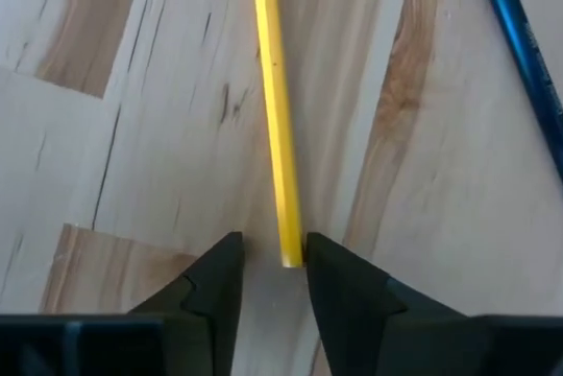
Prompt: What's the distance to the yellow pencil from the camera position? Report lengths in centimetres. A rough figure will do. Tell me briefly.
Response: About 10 cm.

Prompt: Which direction, up or down in its own view, must the hand go to point right at the yellow pencil? Answer in a sentence.
Response: Shift up, then it points at the yellow pencil.

